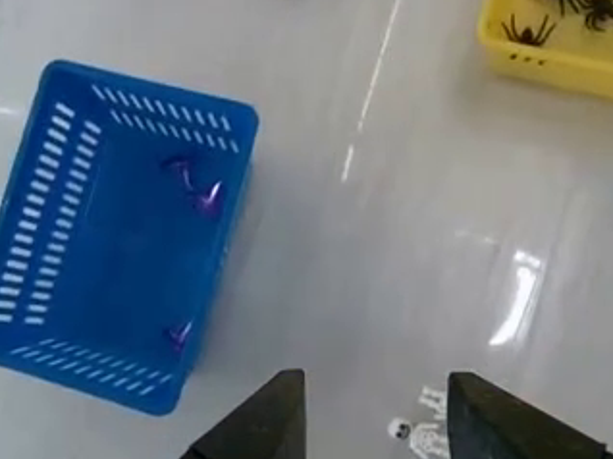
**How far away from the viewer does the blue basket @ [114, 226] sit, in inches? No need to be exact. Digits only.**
14

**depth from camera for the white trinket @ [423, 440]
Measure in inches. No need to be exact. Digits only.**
13

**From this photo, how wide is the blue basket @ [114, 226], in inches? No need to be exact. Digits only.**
5

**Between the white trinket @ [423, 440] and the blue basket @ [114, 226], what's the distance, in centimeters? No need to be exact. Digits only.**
21

